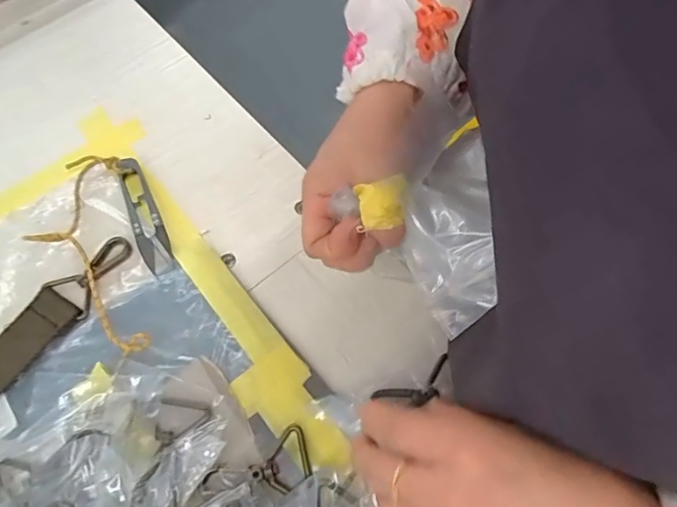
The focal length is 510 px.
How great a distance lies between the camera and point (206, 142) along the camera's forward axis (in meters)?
0.415

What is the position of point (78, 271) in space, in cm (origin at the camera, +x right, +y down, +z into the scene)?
(-18.4, 1.3, 35.8)

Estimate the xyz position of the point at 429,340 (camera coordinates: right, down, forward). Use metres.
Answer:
(0.059, 0.056, 0.325)

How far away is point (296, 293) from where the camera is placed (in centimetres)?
34.9

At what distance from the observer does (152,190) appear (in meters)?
0.384

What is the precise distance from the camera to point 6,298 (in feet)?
1.161

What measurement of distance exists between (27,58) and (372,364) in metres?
0.411

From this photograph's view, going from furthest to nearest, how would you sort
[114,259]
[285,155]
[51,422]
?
[285,155] > [114,259] > [51,422]

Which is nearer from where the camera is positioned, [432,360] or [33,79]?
[432,360]

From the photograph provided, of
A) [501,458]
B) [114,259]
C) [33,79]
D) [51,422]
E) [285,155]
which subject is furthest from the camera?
[33,79]

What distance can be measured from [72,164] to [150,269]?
0.383ft

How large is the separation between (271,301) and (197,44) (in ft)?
5.751

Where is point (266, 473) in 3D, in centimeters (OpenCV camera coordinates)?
(-4.1, 12.5, 28.9)

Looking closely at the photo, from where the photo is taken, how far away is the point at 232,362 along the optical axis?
0.322m

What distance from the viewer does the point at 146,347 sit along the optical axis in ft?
1.055

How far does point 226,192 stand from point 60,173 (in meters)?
0.133

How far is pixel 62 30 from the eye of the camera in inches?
18.78

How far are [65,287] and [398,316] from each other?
0.756 ft

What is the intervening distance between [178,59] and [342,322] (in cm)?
28.3

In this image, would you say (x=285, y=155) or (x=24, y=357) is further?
(x=285, y=155)

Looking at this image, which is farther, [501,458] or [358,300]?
[358,300]

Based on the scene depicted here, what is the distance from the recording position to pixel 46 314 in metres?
0.340

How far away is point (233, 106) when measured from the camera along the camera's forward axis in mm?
422
